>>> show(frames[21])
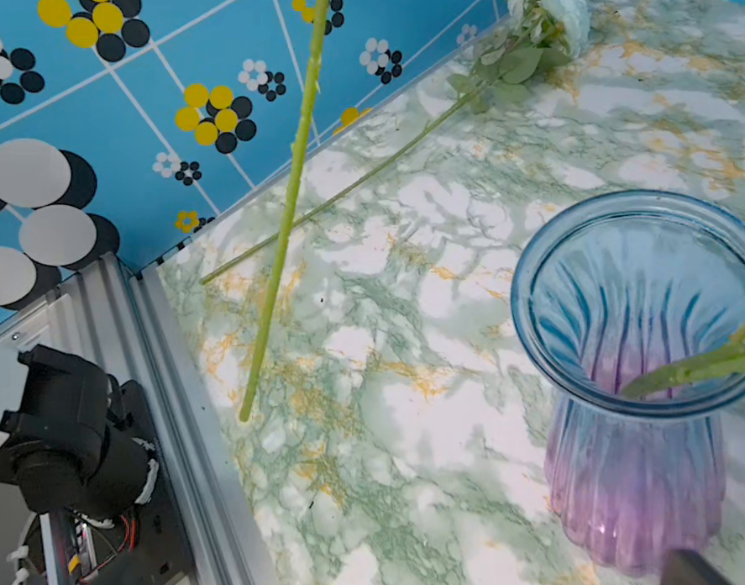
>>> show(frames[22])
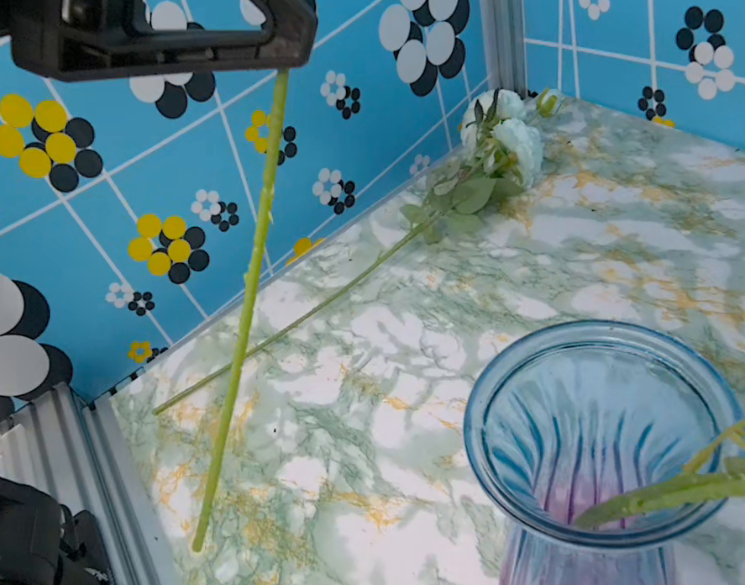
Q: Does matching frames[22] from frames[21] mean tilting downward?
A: no
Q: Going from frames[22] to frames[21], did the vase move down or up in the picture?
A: up
